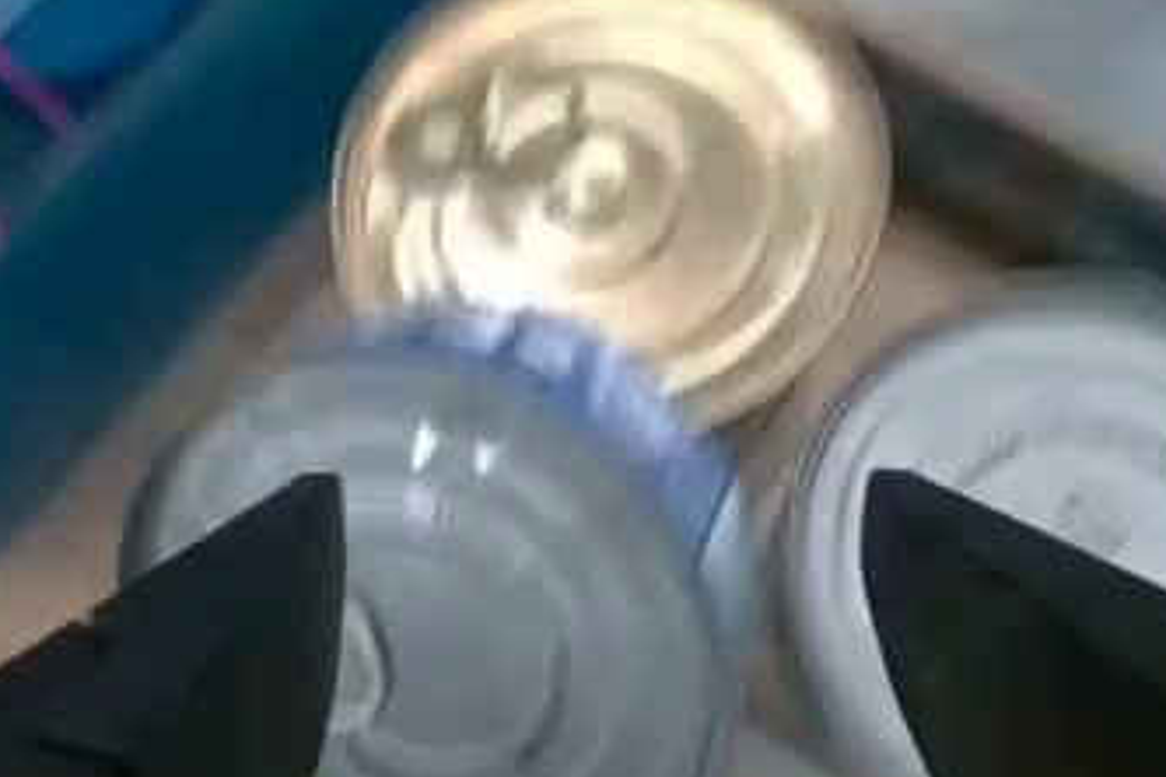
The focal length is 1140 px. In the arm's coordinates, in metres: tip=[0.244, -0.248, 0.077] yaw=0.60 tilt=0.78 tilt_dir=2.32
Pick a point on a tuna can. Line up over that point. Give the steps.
Tuna can: at (463, 649)
Where the gripper would land: (623, 534)
Offset right in the picture ≈ -0.018 m
Offset up in the picture ≈ -0.011 m
Picture right, in the arm's axes = (cos(yaw), sin(yaw)) = (cos(0.60), sin(0.60)) = (0.825, 0.565)
Picture up, in the arm's axes = (-sin(yaw), cos(yaw)) = (-0.565, 0.825)
Move = offset right * picture right + offset up * picture up = -0.018 * (0.825, 0.565) + (-0.011) * (-0.565, 0.825) = (-0.009, -0.019) m
Goal = tip + move = (0.244, -0.248) + (-0.009, -0.019) = (0.235, -0.267) m
Length of the move = sqrt((-0.009)^2 + (-0.019)^2) = 0.021 m
Already lined up (within 0.02 m)? 0.021 >= 0.02, so no
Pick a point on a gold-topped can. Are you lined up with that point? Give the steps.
Gold-topped can: at (618, 162)
Where the gripper would land: (623, 534)
Offset right in the picture ≈ -0.001 m
Offset up in the picture ≈ 0.070 m
Picture right, in the arm's axes = (cos(yaw), sin(yaw)) = (cos(0.60), sin(0.60)) = (0.825, 0.565)
Picture up, in the arm's axes = (-sin(yaw), cos(yaw)) = (-0.565, 0.825)
Move = offset right * picture right + offset up * picture up = -0.001 * (0.825, 0.565) + 0.070 * (-0.565, 0.825) = (-0.040, 0.057) m
Goal = tip + move = (0.244, -0.248) + (-0.040, 0.057) = (0.204, -0.191) m
Length of the move = sqrt((-0.040)^2 + 0.057^2) = 0.070 m
Lined up (within 0.02 m)? 0.070 >= 0.02, so no
